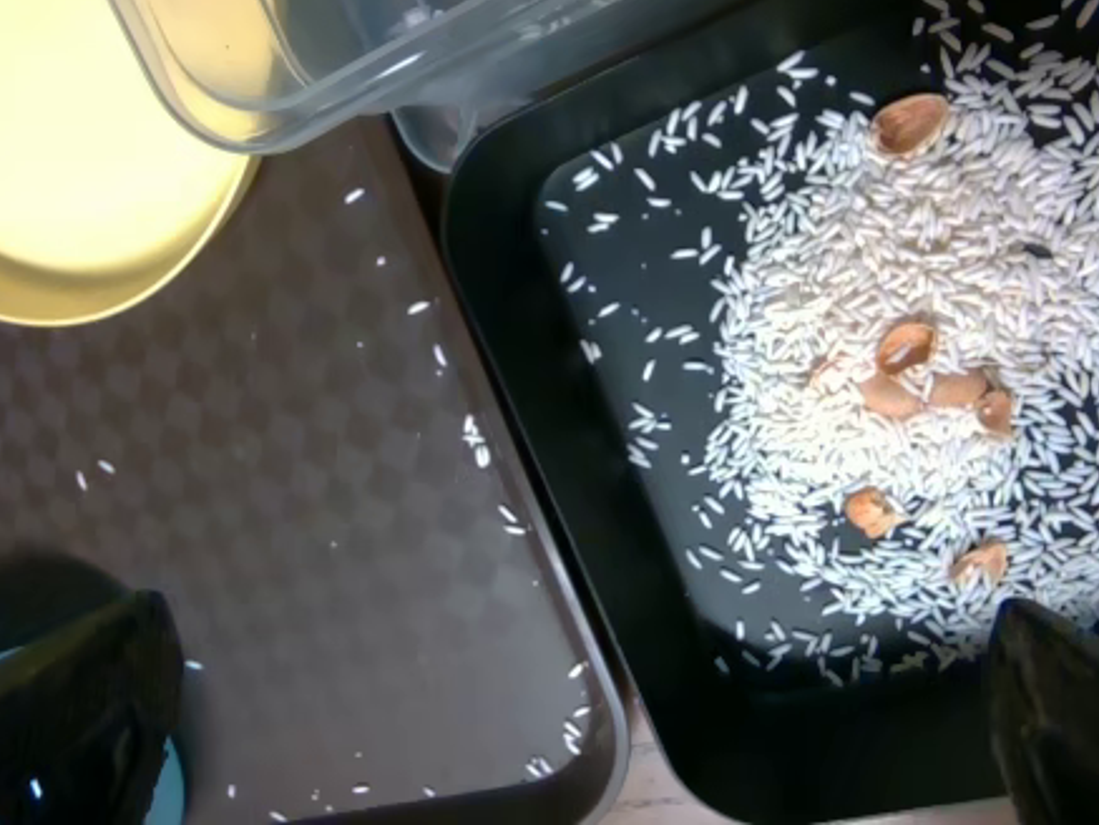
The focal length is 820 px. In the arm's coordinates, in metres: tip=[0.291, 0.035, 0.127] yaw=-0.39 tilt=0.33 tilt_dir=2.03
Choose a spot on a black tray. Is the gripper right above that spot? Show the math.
Black tray: at (793, 750)
Spot straight below the gripper: (698, 396)
Gap right in the image ~ 0.032 m
Gap up in the image ~ -0.095 m
Image right, in the arm's axes = (cos(yaw), sin(yaw)) = (cos(-0.39), sin(-0.39)) = (0.925, -0.380)
Image up, in the arm's axes = (-sin(yaw), cos(yaw)) = (0.380, 0.925)
Move = gap right * image right + gap up * image up = 0.032 * (0.925, -0.380) + (-0.095) * (0.380, 0.925) = (-0.006, -0.100) m
Target = tip + move = (0.291, 0.035) + (-0.006, -0.100) = (0.285, -0.065) m
Distance to move = sqrt((-0.006)**2 + (-0.100)**2) = 0.100 m
Lined up (within 0.02 m)? 0.100 >= 0.02, so no
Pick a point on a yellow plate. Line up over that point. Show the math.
Yellow plate: at (11, 167)
Spot straight below the gripper: (698, 396)
Gap right in the image ~ -0.222 m
Gap up in the image ~ 0.062 m
Image right, in the arm's axes = (cos(yaw), sin(yaw)) = (cos(-0.39), sin(-0.39)) = (0.925, -0.380)
Image up, in the arm's axes = (-sin(yaw), cos(yaw)) = (0.380, 0.925)
Move = gap right * image right + gap up * image up = -0.222 * (0.925, -0.380) + 0.062 * (0.380, 0.925) = (-0.182, 0.142) m
Target = tip + move = (0.291, 0.035) + (-0.182, 0.142) = (0.109, 0.177) m
Distance to move = sqrt((-0.182)**2 + 0.142**2) = 0.231 m
Lined up to begin with (within 0.02 m)? 0.231 >= 0.02, so no
